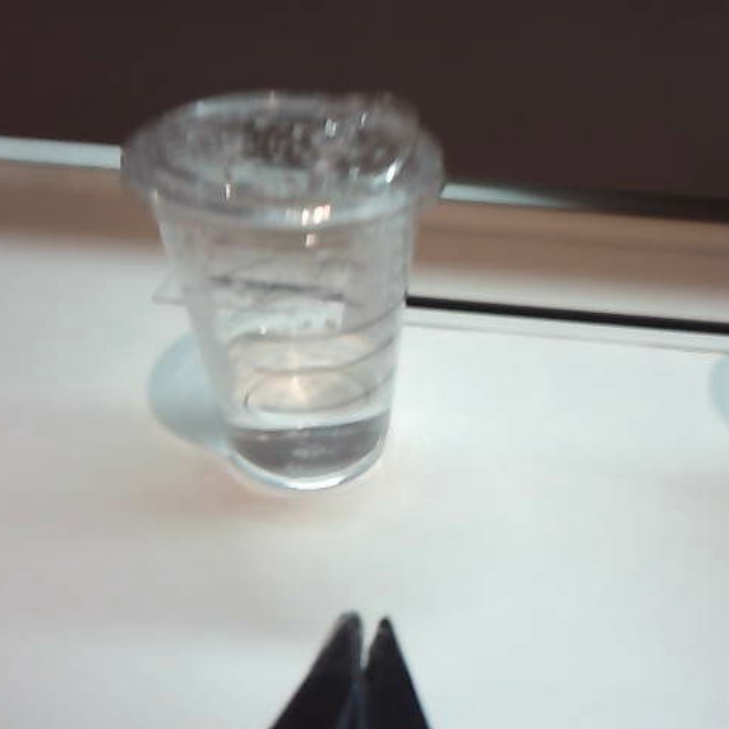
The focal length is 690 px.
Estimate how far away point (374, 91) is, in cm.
42.5
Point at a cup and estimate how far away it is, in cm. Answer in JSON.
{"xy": [289, 198], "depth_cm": 19.0}
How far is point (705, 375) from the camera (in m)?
0.34
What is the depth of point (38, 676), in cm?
19.8
